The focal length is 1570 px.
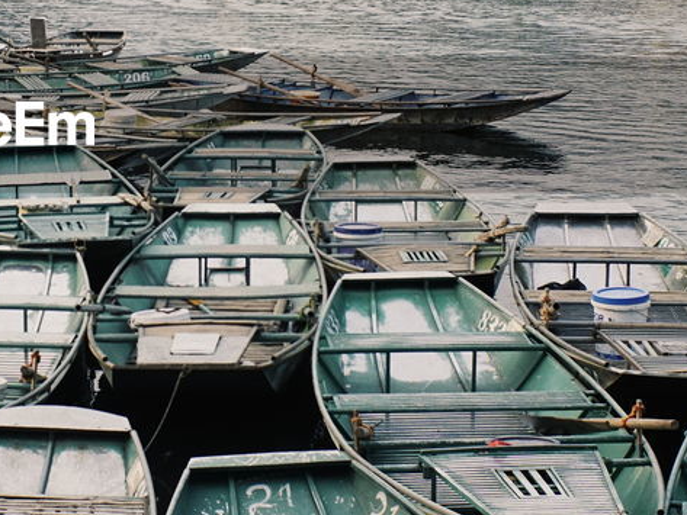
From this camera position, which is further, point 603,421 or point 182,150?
point 182,150

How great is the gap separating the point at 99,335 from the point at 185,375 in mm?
1349

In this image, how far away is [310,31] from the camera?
162 feet

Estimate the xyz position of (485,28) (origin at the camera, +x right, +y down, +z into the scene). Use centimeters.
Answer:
(443, -719, 4954)

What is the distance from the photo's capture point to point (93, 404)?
16.3 m

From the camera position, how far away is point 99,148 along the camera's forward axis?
24.2 m

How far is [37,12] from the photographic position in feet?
175

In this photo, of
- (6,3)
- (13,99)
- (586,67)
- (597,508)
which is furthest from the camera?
(6,3)

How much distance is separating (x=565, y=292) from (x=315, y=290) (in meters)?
2.62

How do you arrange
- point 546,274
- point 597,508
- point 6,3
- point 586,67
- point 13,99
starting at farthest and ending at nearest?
point 6,3 → point 586,67 → point 13,99 → point 546,274 → point 597,508

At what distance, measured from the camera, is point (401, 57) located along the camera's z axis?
142ft

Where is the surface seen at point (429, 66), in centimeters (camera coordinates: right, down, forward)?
(225, -506, 4170)

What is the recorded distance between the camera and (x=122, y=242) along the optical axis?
19211mm

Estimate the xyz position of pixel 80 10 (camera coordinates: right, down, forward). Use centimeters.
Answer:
(-914, -861, 5381)

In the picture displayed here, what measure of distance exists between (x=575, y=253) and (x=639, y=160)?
39.5ft

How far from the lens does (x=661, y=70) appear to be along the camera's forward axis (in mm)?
40648

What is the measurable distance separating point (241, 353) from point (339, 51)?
30.7 metres

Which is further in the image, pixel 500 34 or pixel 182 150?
pixel 500 34

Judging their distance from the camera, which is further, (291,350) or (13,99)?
(13,99)

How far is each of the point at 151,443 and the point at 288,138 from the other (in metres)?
10.2

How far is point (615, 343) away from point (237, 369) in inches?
141

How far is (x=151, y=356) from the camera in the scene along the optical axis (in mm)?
14538

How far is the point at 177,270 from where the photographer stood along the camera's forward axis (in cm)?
1825
